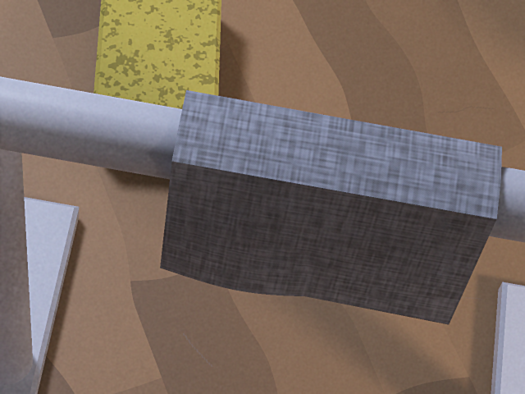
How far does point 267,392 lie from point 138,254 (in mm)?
87

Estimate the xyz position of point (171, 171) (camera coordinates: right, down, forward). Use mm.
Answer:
(-28, -8, 471)

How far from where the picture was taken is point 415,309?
20.45 inches

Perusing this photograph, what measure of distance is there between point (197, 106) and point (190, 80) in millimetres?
222

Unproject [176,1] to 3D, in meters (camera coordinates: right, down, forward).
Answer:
(-0.040, -0.092, 0.718)

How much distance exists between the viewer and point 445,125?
0.745 metres

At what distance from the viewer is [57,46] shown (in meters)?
0.744

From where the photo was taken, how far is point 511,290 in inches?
27.15

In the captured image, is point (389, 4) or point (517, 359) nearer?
point (517, 359)

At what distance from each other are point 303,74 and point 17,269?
237mm

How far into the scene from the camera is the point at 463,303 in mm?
697

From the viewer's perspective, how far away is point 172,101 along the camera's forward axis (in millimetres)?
690

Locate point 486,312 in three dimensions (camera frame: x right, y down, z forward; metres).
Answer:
(0.102, 0.052, 0.696)

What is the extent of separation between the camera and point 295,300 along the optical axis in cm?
68.9

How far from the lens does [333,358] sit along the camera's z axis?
2.221ft

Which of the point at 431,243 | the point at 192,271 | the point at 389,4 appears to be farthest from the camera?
the point at 389,4

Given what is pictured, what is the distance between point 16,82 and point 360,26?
0.323m

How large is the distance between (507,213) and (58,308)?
26.4cm

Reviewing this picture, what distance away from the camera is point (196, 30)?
2.331ft

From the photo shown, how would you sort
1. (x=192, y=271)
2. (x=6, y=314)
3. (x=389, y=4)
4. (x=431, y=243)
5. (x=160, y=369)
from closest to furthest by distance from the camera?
1. (x=431, y=243)
2. (x=192, y=271)
3. (x=6, y=314)
4. (x=160, y=369)
5. (x=389, y=4)

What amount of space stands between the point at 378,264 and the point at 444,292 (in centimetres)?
2.6

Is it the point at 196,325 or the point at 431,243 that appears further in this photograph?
the point at 196,325
